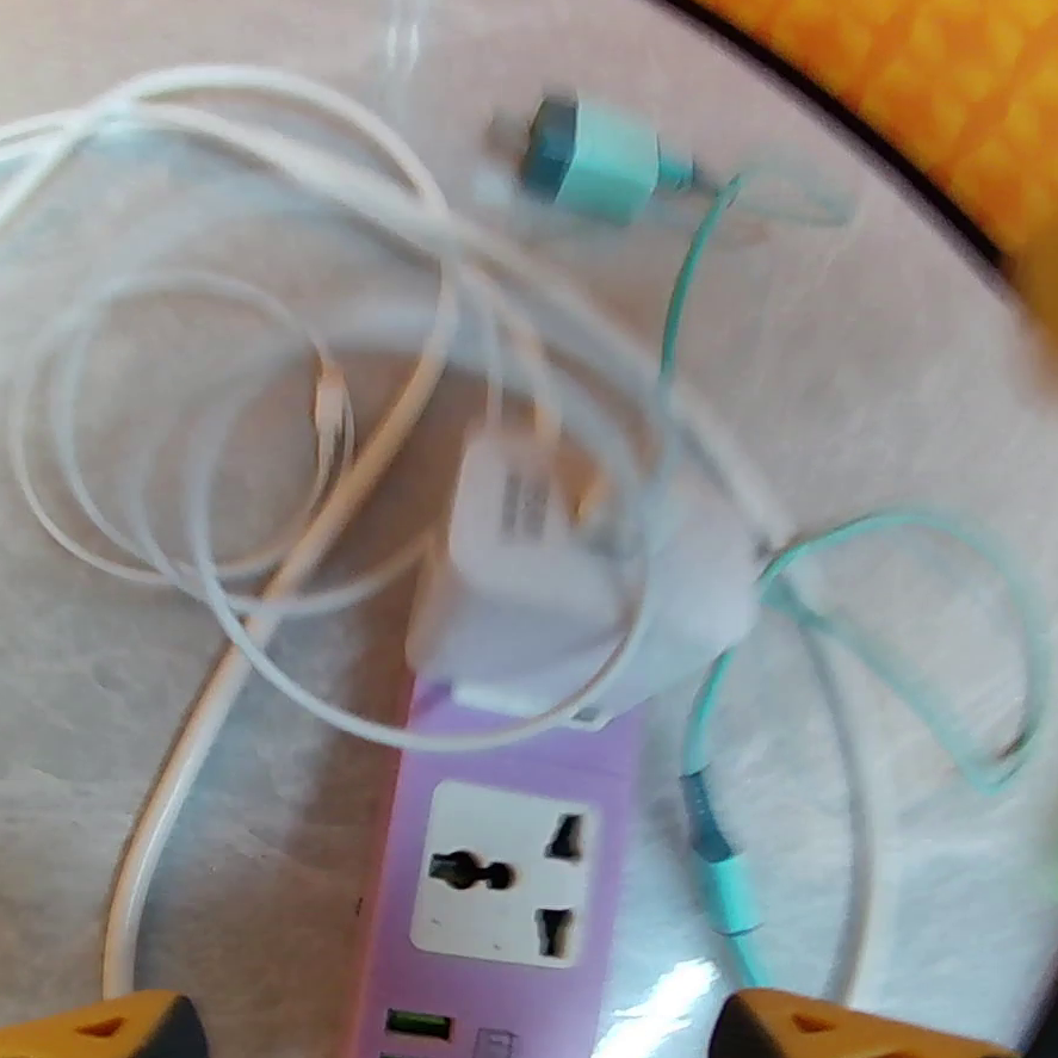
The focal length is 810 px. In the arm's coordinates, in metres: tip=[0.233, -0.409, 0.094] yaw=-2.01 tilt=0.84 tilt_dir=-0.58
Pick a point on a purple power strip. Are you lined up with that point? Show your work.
Purple power strip: pixel (495, 942)
Going straight down, the gripper lands at: (351, 966)
Offset right in the image ≈ 0.028 m
Offset up in the image ≈ 0.004 m
Image right, in the arm's axes = (cos(yaw), sin(yaw)) = (cos(-2.01), sin(-2.01)) = (-0.425, -0.905)
Image up, in the arm's axes = (-sin(yaw), cos(yaw)) = (0.905, -0.425)
Move = offset right × image right + offset up × image up = 0.028 × (-0.425, -0.905) + 0.004 × (0.905, -0.425) = (-0.008, -0.027) m
Goal = tip + move = (0.233, -0.409) + (-0.008, -0.027) = (0.225, -0.436) m
Length of the move = √((-0.008)² + (-0.027)²) = 0.028 m
Lined up (within 0.02 m)? 0.028 ≥ 0.02, so no
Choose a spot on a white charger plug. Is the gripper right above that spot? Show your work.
White charger plug: pixel (519, 561)
Going straight down, the gripper lands at: (351, 966)
Offset right in the image ≈ 0.019 m
Offset up in the image ≈ 0.059 m
Image right, in the arm's axes = (cos(yaw), sin(yaw)) = (cos(-2.01), sin(-2.01)) = (-0.425, -0.905)
Image up, in the arm's axes = (-sin(yaw), cos(yaw)) = (0.905, -0.425)
Move = offset right × image right + offset up × image up = 0.019 × (-0.425, -0.905) + 0.059 × (0.905, -0.425) = (0.045, -0.042) m
Goal = tip + move = (0.233, -0.409) + (0.045, -0.042) = (0.278, -0.451) m
Length of the move = √(0.045² + (-0.042)²) = 0.062 m
Lined up (within 0.02 m)? 0.062 ≥ 0.02, so no
